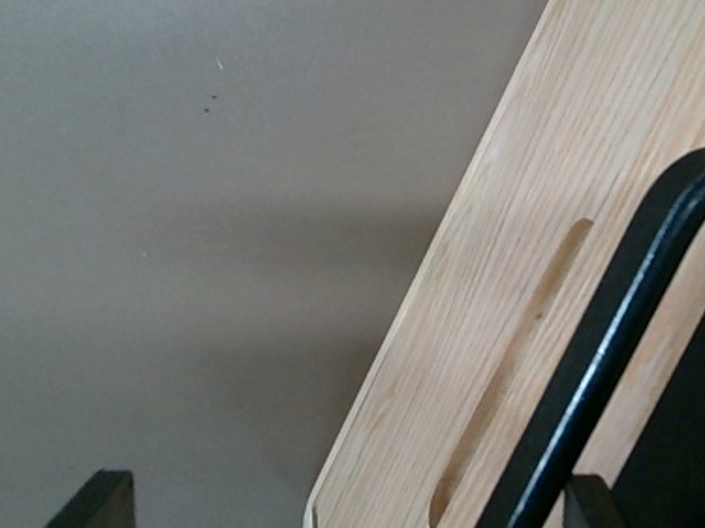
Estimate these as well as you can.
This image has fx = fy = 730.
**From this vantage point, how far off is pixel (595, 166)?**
24 centimetres.

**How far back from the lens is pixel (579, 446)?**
13 centimetres.

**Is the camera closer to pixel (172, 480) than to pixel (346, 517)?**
No.

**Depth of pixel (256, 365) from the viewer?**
41 centimetres.

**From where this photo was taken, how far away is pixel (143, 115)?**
36 centimetres.

